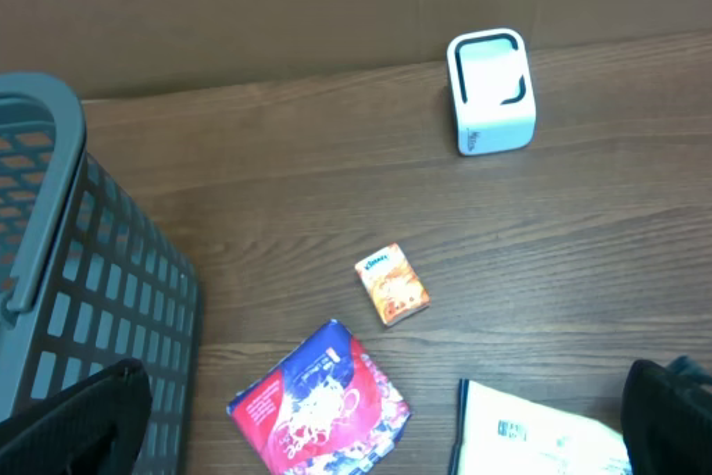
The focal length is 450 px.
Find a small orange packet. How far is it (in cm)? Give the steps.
Position in the image: (396, 289)
Endpoints: (376, 252), (408, 315)
Apparent size = sqrt((408 - 376)**2 + (315 - 252)**2) = 71 px
Physical size ~ 7.5 cm
Distance = focal length * physical size / apparent size = 450 * 7.5 / 71 = 47.5 cm
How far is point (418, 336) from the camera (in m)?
0.477
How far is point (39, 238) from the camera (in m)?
0.252
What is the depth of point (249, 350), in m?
0.494
